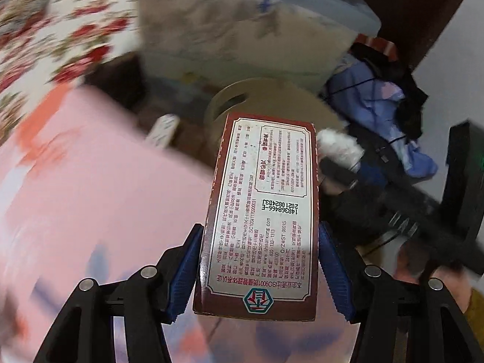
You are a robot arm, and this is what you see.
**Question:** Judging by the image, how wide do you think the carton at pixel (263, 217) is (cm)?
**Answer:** About 5.7 cm.

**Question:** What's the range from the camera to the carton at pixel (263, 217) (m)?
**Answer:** 0.112 m from the camera.

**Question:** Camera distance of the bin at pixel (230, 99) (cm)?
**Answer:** About 35.9 cm.

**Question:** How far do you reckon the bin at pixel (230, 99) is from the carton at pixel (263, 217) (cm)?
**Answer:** About 29.1 cm.

